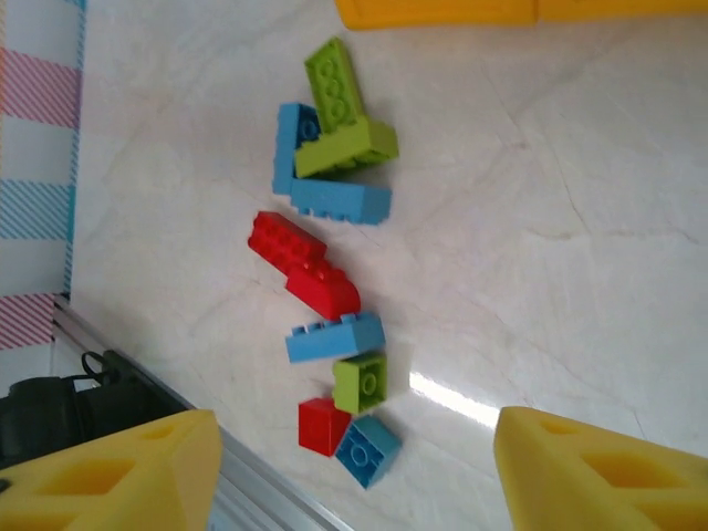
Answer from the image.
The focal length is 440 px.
(1) For a two-finger grasp, how wide is the blue brick near column 357, row 334?
Solution: 2.4 centimetres.
(2) Measure the width of the red lego near column 323, row 423 from the image.
A: 0.3 centimetres
B: 1.6 centimetres
C: 0.7 centimetres
D: 3.5 centimetres
Solution: D
(3) Can u tell how long the blue brick near column 357, row 334 is
A: 6.9 centimetres
B: 12.7 centimetres
Solution: A
(4) I'd like the distance from the camera to the red lego near column 323, row 423.
A: 63.1 centimetres
B: 30.0 centimetres
Solution: B
(5) what depth is the blue brick near column 357, row 334 at
A: 12.9 centimetres
B: 27.3 centimetres
Solution: B
